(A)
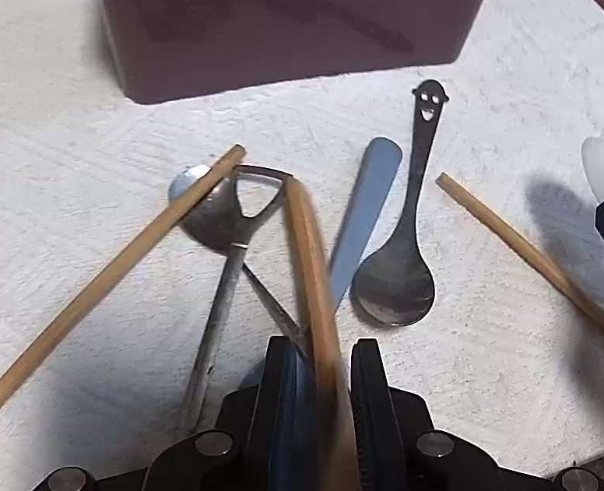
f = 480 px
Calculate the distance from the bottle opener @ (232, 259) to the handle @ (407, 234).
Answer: 6.6 cm
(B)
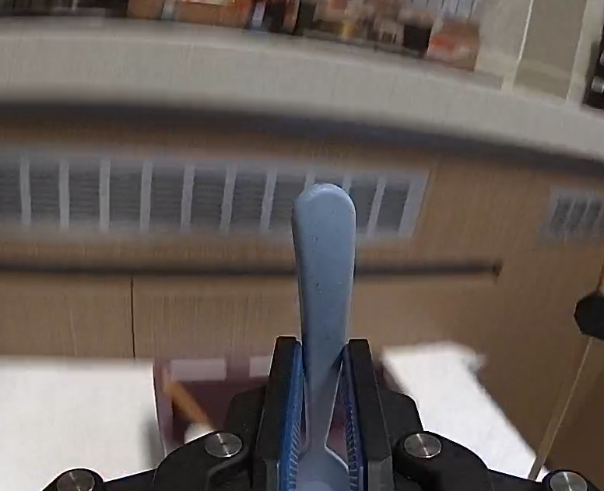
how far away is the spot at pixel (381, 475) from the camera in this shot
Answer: 7.7 cm
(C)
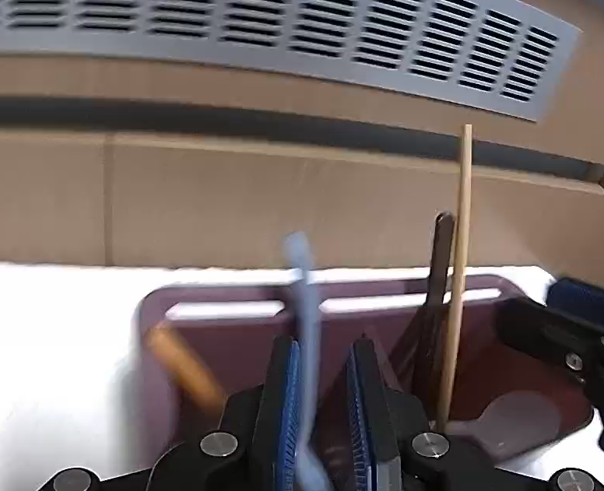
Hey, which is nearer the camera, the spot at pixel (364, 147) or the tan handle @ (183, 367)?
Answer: the tan handle @ (183, 367)
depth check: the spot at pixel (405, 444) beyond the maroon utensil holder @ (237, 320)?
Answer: no
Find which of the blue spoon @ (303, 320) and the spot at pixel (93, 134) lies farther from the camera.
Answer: the spot at pixel (93, 134)
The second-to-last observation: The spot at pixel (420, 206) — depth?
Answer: 49.8 cm
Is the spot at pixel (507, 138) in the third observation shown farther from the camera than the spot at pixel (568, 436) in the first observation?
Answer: yes
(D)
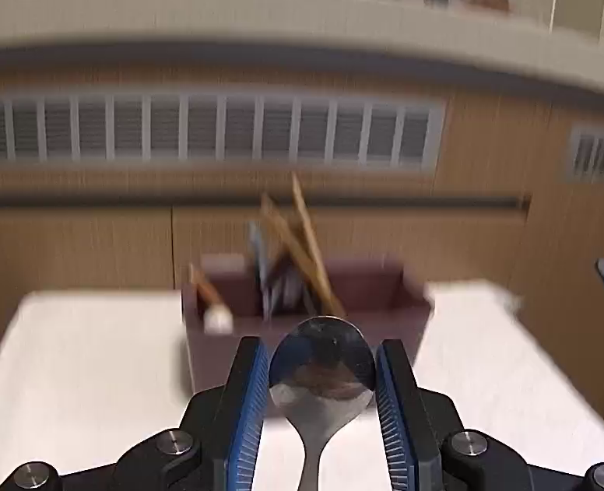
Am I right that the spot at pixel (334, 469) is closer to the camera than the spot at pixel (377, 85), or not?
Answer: yes
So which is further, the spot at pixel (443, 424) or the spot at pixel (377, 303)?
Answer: the spot at pixel (377, 303)
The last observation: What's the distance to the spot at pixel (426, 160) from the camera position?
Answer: 52.1 cm
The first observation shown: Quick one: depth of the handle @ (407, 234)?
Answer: 17.8 cm
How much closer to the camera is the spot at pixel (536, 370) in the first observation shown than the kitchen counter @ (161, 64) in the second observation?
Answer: 18.6 cm
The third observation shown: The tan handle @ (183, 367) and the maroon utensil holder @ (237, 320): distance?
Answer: 2.8 cm
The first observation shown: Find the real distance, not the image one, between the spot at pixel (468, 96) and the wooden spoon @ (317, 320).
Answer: 14.8 cm
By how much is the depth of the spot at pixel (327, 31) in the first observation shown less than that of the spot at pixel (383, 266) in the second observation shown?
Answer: 33.5 cm
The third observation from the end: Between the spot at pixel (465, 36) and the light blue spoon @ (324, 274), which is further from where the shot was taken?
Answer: the spot at pixel (465, 36)
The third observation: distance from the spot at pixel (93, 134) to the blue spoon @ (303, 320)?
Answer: 17.1 cm
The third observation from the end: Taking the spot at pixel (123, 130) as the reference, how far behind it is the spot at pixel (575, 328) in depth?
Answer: 33.6 cm
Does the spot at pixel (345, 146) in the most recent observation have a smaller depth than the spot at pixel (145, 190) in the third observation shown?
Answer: no
